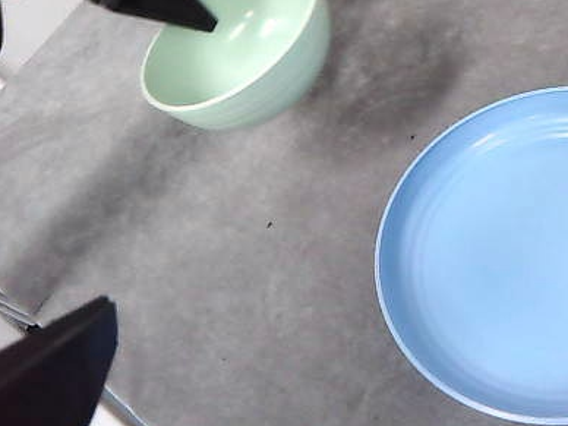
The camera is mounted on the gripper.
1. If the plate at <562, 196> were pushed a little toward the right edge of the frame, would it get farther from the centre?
yes
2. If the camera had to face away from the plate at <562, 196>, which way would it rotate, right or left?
left
